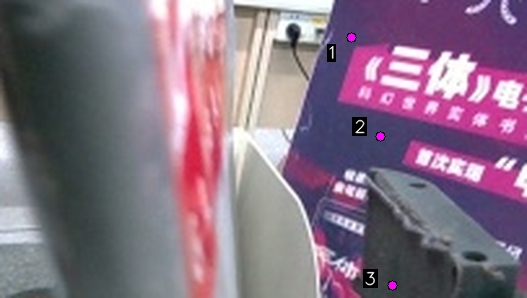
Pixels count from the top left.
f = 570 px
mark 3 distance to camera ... 10.2 centimetres
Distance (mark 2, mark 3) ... 13.6 centimetres
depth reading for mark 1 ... 23.7 centimetres
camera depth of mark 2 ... 23.2 centimetres
